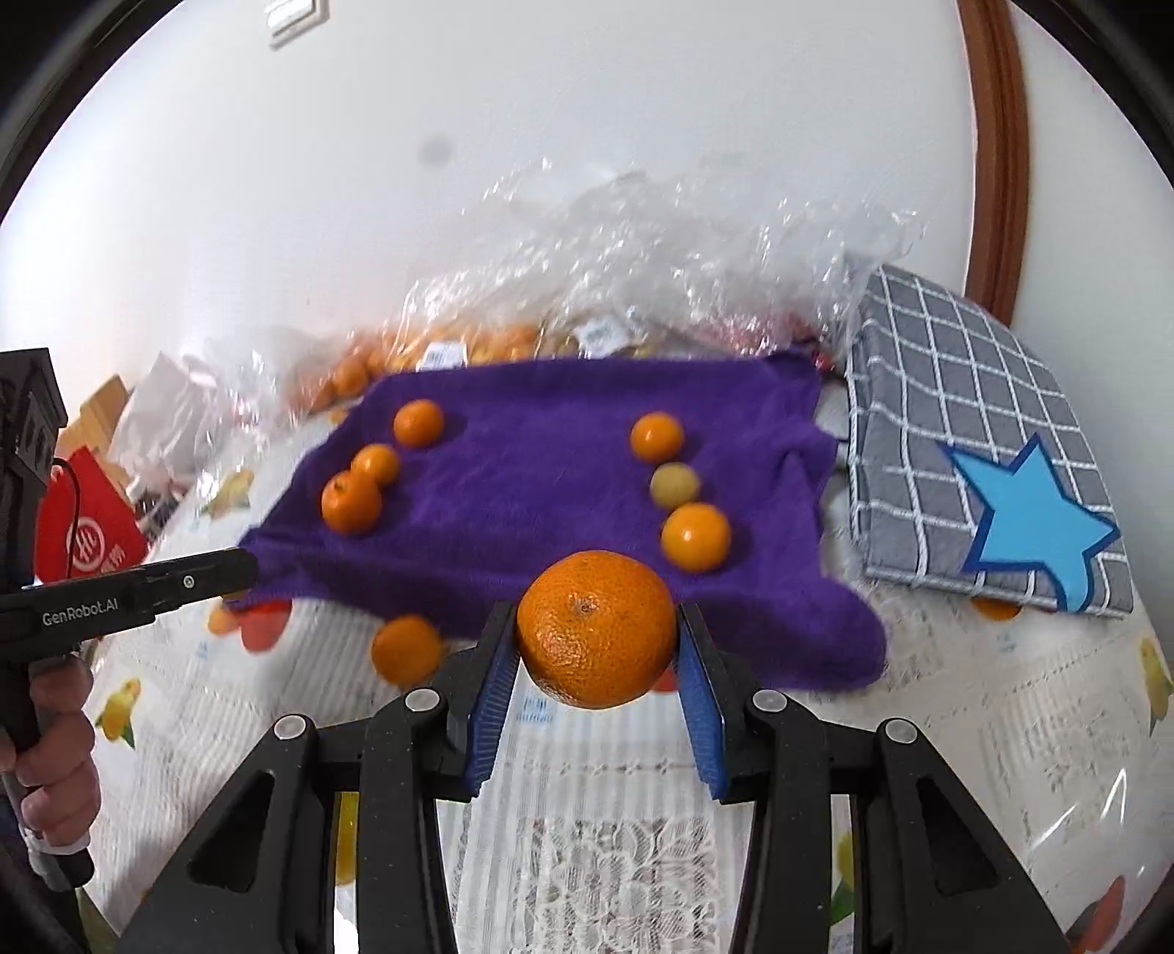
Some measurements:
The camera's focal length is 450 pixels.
Is the large orange at (x=596, y=621) small enough across to fit a 1.9 centimetres opening? Yes or no?
Answer: no
Looking at the small orange at (x=695, y=534), how wide is it? Use centimeters. Tell me briefly.
Answer: About 3.4 centimetres across.
Estimate, in the real 3D scene, the distance from the purple towel at (x=532, y=475) to the large orange at (x=596, y=621). Use centimeters. Tell me briefly.
Answer: Around 19.9 centimetres, point to point.
How far from the camera would you say the large orange at (x=596, y=621) is? Use centimeters. Tell me briefly.
Answer: 10.5 centimetres or so.
Need depth of the small orange at (x=695, y=534) from the camera. Use centimeters. Answer in a sentence.
Answer: I'd estimate 21.2 centimetres.
How far does the purple towel lie from the point of view of this shot? Use centimeters. Answer in a sentence.
Answer: I'd say 29.5 centimetres.
